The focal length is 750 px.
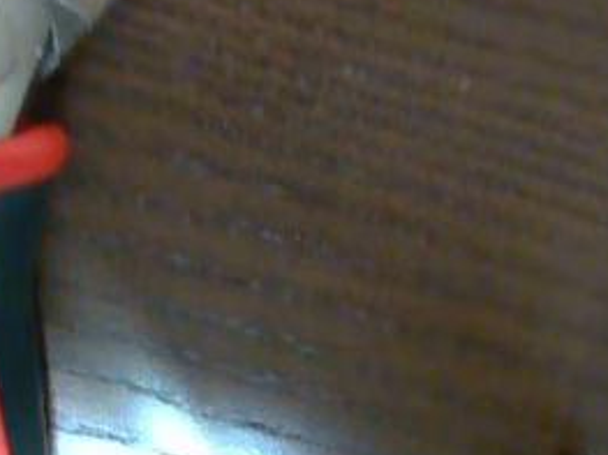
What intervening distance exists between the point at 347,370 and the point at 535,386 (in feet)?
0.076

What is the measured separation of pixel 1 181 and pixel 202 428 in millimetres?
40

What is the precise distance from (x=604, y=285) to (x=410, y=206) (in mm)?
26

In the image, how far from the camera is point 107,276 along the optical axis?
85 millimetres

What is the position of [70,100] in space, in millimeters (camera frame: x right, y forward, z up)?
(-25, 79, 14)

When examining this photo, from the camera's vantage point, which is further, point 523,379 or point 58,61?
point 523,379

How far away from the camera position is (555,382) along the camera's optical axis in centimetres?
9.7

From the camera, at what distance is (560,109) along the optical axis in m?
0.087

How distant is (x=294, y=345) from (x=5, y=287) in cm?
3.5

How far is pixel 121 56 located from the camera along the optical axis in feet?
0.258

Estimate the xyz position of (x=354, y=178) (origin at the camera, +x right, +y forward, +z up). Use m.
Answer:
(0.005, 0.086, 0.005)

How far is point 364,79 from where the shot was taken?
8.3 cm

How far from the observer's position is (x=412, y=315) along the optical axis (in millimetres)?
92

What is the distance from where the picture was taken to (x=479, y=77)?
85 millimetres

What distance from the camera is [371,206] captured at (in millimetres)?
87

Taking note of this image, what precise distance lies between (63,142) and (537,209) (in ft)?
0.176

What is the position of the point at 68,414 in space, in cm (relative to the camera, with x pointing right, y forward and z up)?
(-2.9, 9.0, -2.3)

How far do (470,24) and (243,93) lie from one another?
0.025 m

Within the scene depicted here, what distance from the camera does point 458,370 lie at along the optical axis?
95 mm
